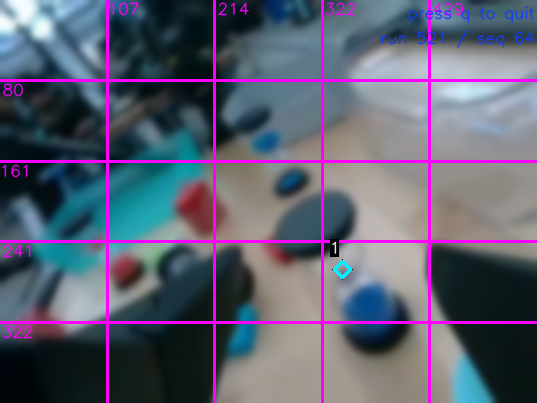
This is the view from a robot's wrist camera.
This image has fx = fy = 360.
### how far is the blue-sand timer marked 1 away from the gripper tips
It measures 10.1 cm.

